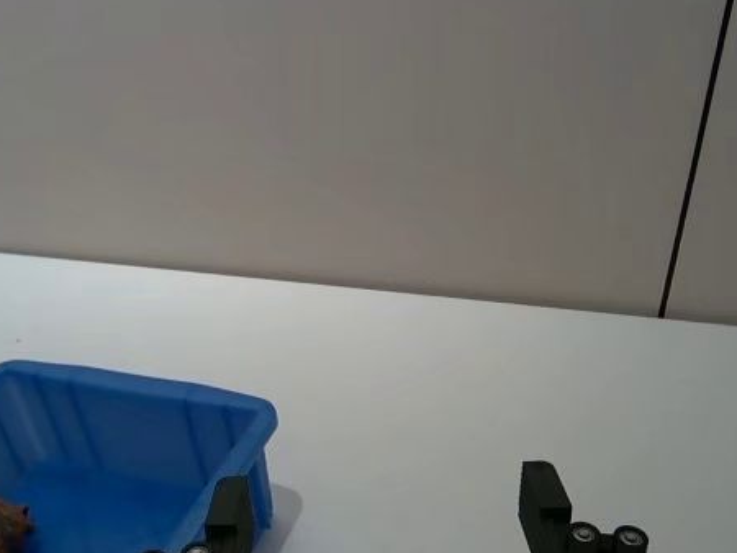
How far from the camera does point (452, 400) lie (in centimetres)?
43.9

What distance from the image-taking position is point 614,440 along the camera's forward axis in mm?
396

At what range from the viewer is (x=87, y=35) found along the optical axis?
0.55 meters

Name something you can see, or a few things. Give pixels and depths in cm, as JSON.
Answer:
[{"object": "box", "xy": [110, 406], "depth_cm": 35.7}]

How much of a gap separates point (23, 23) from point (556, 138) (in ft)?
1.48

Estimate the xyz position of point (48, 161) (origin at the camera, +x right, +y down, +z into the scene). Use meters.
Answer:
(-0.304, -0.109, 0.619)

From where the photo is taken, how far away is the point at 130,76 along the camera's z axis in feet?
1.82

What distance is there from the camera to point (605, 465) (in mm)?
380

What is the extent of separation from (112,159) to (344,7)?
26.3 centimetres

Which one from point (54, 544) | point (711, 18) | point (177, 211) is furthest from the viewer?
point (177, 211)

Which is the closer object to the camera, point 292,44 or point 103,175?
point 292,44

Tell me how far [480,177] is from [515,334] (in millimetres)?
124

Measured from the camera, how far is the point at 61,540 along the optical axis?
34.1cm

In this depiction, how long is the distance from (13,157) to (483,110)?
0.45 m

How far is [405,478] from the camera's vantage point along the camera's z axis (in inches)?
14.96

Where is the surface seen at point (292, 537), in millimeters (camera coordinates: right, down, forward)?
(-42, 145, 347)

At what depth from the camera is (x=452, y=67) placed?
0.47m

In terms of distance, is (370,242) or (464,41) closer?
(464,41)
